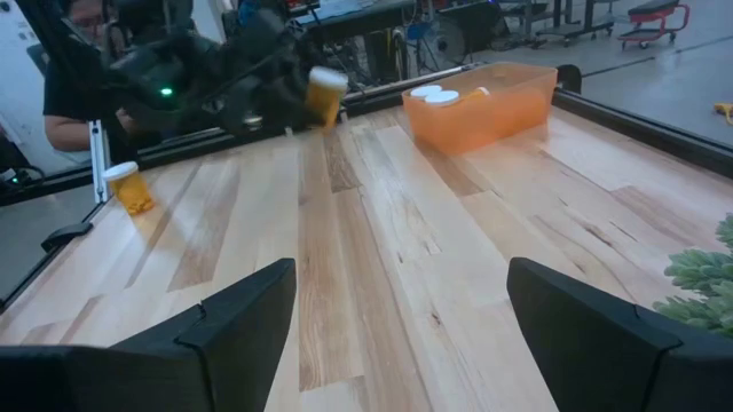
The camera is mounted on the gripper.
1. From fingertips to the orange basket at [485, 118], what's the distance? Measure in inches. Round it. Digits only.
17
